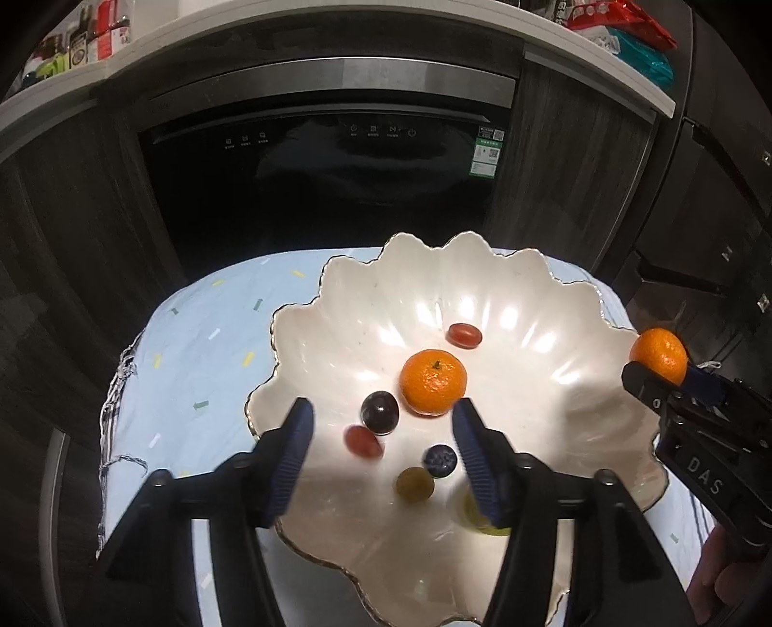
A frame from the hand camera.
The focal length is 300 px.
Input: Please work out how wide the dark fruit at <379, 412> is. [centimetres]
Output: approximately 2.5 centimetres
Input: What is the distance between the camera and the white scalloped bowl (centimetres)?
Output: approximately 22.7 centimetres
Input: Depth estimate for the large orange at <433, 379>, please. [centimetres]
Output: approximately 18.5 centimetres
